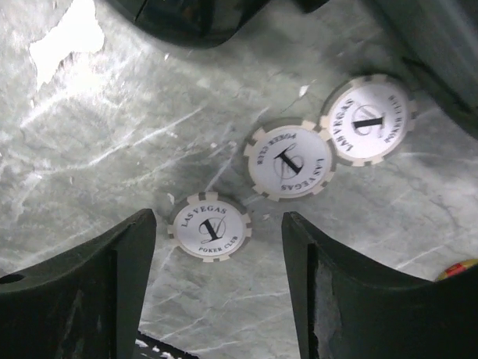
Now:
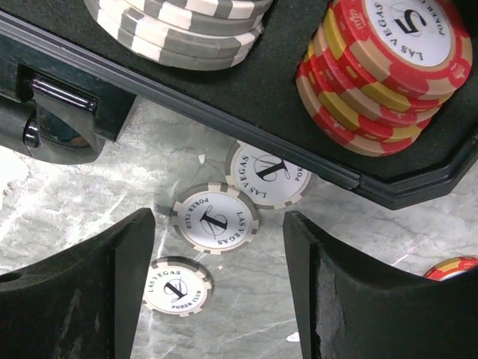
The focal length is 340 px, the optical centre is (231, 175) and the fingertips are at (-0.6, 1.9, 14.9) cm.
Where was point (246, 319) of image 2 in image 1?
[266, 279]
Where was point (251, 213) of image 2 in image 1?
[331, 163]
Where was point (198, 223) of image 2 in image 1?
[271, 161]
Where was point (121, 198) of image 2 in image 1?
[197, 109]
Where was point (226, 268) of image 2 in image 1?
[272, 219]
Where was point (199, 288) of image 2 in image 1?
[237, 234]
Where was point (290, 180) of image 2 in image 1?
[380, 139]
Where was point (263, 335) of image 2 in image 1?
[275, 299]
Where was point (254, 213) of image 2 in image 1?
[333, 164]
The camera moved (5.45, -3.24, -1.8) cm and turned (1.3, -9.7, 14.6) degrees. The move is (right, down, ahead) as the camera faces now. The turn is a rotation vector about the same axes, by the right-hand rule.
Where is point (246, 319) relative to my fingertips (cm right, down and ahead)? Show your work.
Match in image 1: (266, 279)
Lens distortion: small
With the camera's turn undone = (266, 279) rotated by (-1.3, 9.7, -14.6) degrees = (353, 271)
Disparity in x = 353 - 246 = 107 px
Pixels from centre = 353 - 231 = 122 px
Depth = (focal length × move right - pixels from centre × move ahead) / disparity = (340 × 5.45 - 122 × (-1.8)) / 107 = (1853 - (-219.6)) / 107 = 2072.6 / 107 = 19.4 cm
Right of the camera = (x - centre x) × depth / focal length = (246 - 231) × 19.4 / 340 = 0.9 cm
Down from the camera = (y - centre y) × depth / focal length = (319 - 175) × 19.4 / 340 = 8.2 cm
Offset = (right, down, depth) - fingertips = (0.9, 8.2, 19.4) - (-0.6, 1.9, 14.9) = (1.5, 6.3, 4.5) cm
Would the fingertips close on that exact spot? no
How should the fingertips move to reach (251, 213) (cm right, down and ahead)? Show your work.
Match in image 1: (331, 163)
Lens distortion: small
With the camera's turn undone = (331, 163) rotated by (-1.3, 9.7, -14.6) degrees = (391, 136)
Disparity in x = 391 - 251 = 140 px
Pixels from centre = 391 - 231 = 160 px
Depth = (focal length × move right - pixels from centre × move ahead) / disparity = (340 × 5.45 - 160 × (-1.8)) / 140 = (1853 - (-288)) / 140 = 2141 / 140 = 15.3 cm
Right of the camera = (x - centre x) × depth / focal length = (251 - 231) × 15.3 / 340 = 0.9 cm
Down from the camera = (y - centre y) × depth / focal length = (213 - 175) × 15.3 / 340 = 1.7 cm
Offset = (right, down, depth) - fingertips = (0.9, 1.7, 15.3) - (-0.6, 1.9, 14.9) = (1.5, -0.2, 0.4) cm
Would the fingertips close on that exact spot? yes
